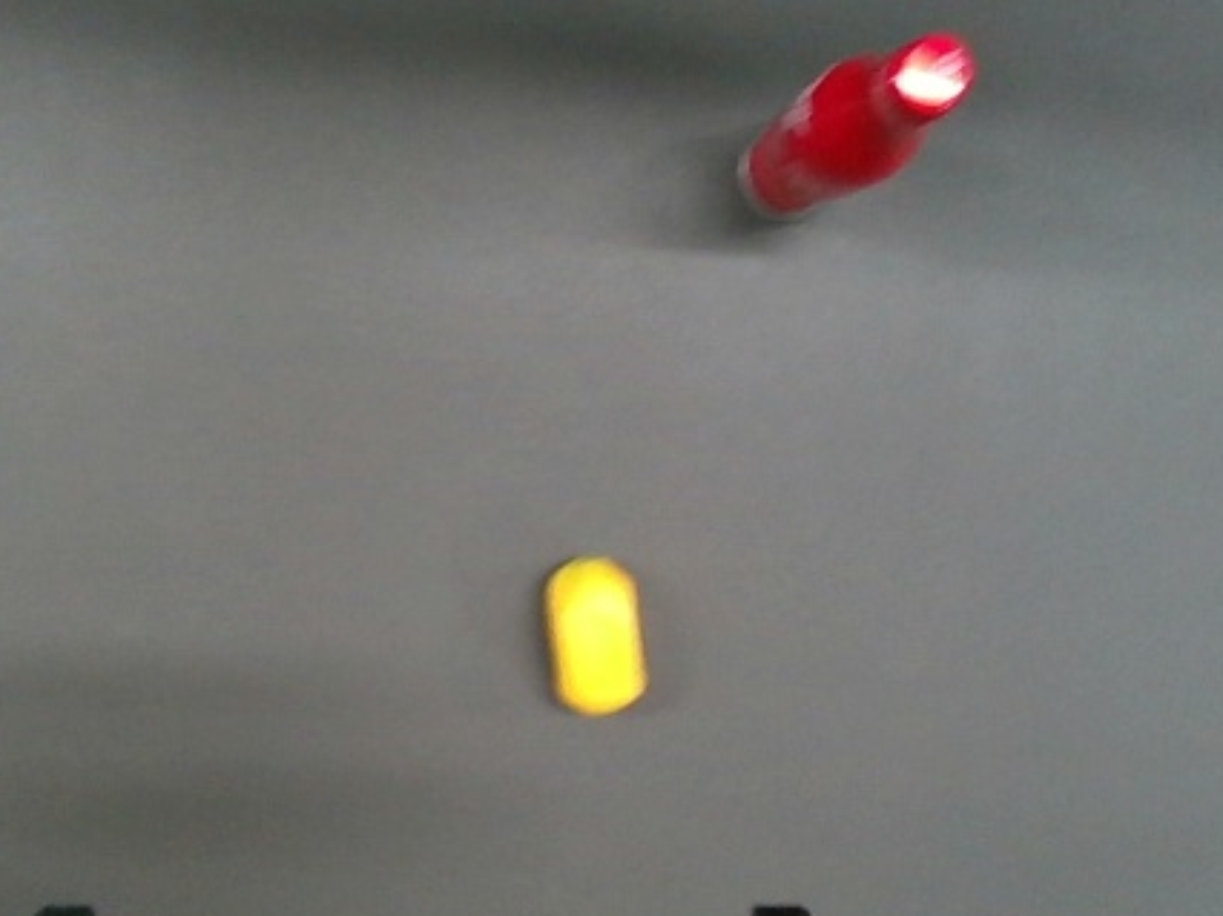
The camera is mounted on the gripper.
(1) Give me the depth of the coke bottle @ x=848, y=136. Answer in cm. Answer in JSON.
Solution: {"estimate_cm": 43.6}
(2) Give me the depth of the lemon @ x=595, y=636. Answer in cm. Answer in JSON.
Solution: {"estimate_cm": 55.4}
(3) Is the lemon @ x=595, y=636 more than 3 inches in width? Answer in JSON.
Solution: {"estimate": false}
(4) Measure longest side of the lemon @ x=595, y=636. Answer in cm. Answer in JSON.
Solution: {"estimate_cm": 8.2}
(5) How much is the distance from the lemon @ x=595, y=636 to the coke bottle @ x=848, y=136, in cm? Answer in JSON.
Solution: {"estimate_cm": 25.4}
